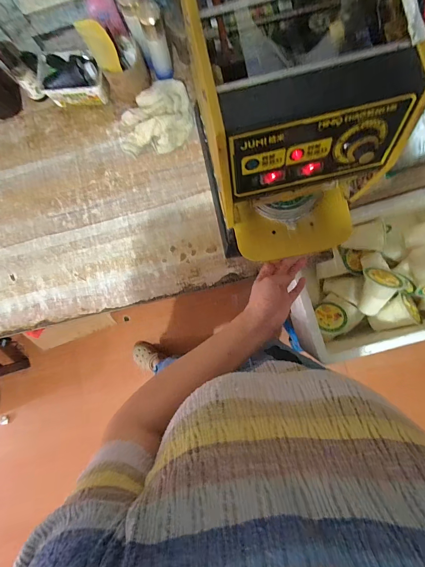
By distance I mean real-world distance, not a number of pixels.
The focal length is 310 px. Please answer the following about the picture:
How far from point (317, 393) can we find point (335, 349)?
0.564 metres

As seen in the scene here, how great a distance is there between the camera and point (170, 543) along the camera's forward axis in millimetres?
197

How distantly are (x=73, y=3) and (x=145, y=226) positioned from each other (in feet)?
1.447

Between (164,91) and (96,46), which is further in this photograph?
(164,91)

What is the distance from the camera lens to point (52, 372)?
1465 mm

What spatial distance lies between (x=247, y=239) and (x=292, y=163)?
0.584 ft

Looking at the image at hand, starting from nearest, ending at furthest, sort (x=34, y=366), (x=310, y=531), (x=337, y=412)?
(x=310, y=531) < (x=337, y=412) < (x=34, y=366)

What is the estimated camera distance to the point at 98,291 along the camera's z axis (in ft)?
2.265

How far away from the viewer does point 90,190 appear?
2.340 feet

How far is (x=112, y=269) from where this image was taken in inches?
27.35

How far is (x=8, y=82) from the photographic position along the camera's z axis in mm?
698

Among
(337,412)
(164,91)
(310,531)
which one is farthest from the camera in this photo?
(164,91)

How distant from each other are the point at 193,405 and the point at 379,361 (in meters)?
1.310

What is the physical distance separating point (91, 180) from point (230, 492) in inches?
27.43

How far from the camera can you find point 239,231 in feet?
1.657

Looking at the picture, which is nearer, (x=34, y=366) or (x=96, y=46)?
(x=96, y=46)

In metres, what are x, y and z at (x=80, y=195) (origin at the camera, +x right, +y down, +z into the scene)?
(-0.309, -0.206, 0.715)

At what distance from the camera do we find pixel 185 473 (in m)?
0.235

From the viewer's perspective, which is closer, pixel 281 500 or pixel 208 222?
pixel 281 500

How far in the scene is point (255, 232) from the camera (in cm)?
50.6

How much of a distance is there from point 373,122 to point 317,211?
0.193m

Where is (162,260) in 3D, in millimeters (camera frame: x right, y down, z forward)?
(-111, -52, 687)

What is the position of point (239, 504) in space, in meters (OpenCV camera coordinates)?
(0.018, 0.150, 0.209)
